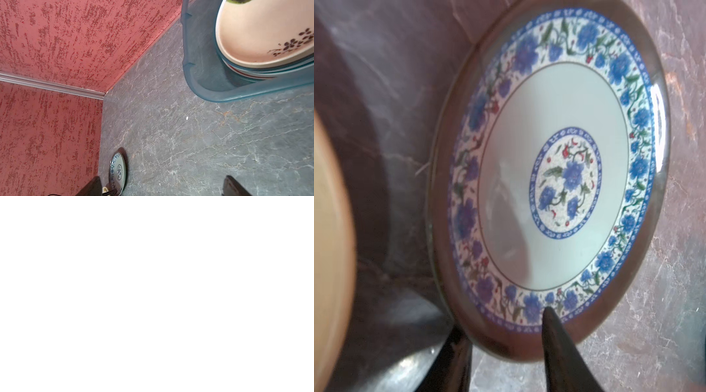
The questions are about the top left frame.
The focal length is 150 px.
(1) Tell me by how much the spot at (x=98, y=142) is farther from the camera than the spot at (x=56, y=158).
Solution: Roughly 14.7 centimetres.
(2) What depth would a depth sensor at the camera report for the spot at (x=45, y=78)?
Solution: Roughly 76.8 centimetres.
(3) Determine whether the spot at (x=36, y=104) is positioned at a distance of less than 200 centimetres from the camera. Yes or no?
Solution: Yes.
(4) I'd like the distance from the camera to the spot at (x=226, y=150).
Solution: Roughly 25.5 centimetres.
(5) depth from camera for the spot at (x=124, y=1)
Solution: Roughly 41.8 centimetres.
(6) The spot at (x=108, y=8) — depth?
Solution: Roughly 43.5 centimetres.
